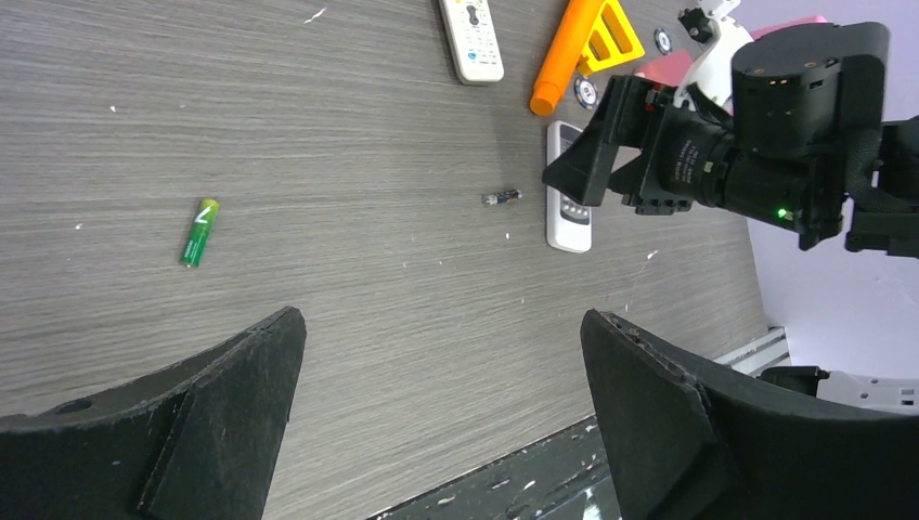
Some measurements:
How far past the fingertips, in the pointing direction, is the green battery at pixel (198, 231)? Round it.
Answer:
11 centimetres
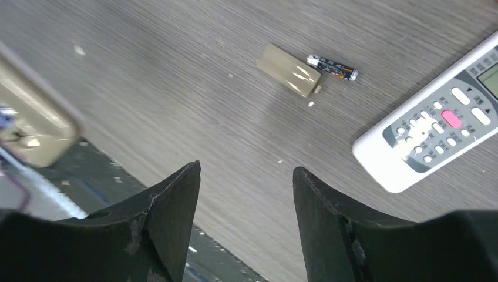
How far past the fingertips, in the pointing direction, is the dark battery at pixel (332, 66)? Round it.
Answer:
9 centimetres
